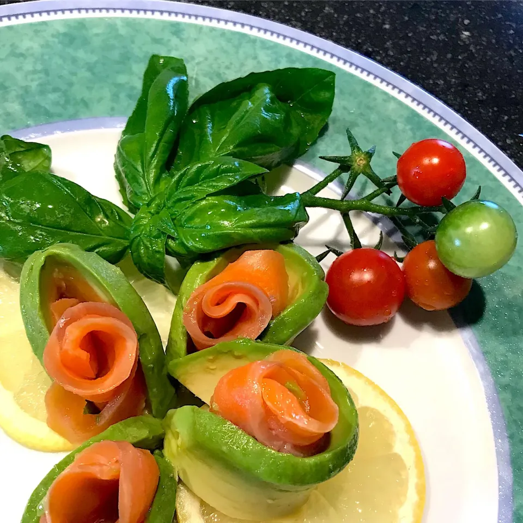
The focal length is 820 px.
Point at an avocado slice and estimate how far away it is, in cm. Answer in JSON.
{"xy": [240, 453], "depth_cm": 21.1}
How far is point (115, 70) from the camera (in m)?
0.318
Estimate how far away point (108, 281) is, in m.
0.239
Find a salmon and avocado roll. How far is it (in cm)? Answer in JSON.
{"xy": [92, 342], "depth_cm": 24.4}
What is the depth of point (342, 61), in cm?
32.7
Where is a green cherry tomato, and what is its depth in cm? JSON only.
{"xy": [475, 239], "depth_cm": 25.4}
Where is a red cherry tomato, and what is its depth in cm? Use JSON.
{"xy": [365, 287], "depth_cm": 26.6}
